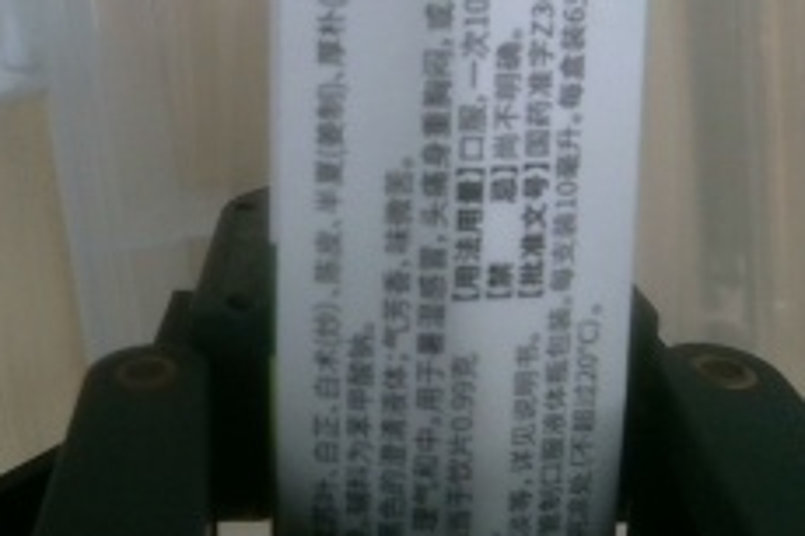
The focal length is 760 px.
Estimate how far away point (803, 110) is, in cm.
24.2
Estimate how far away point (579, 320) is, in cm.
6.9
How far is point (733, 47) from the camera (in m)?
0.237
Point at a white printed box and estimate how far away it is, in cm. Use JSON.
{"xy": [453, 127], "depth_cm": 6.5}
